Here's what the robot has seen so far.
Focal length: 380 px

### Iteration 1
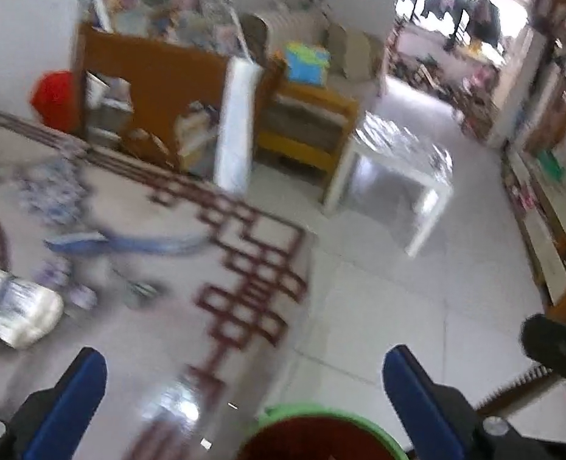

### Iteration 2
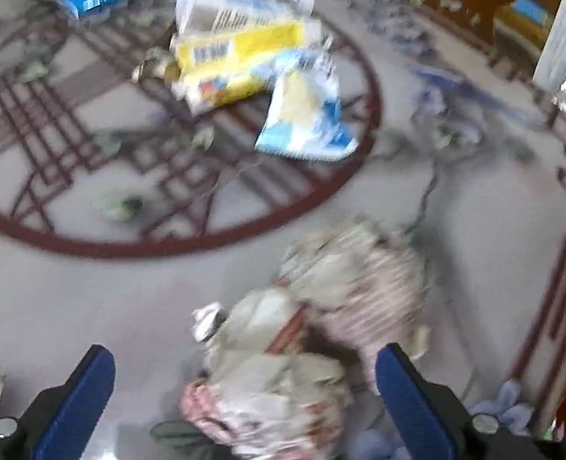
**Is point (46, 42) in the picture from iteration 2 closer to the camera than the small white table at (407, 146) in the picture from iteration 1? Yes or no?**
Yes

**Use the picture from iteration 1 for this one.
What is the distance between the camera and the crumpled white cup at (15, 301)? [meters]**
0.30 m

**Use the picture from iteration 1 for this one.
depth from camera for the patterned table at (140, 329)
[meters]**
0.36 m

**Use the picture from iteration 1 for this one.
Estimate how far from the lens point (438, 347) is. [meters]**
1.44 m

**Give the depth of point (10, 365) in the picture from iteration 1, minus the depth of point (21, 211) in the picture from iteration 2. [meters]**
0.06 m

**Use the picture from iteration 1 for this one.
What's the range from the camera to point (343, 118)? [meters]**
1.84 m

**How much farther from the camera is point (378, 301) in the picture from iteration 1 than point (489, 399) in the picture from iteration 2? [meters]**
1.36 m

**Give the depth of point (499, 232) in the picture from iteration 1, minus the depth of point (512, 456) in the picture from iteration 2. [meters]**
2.33 m

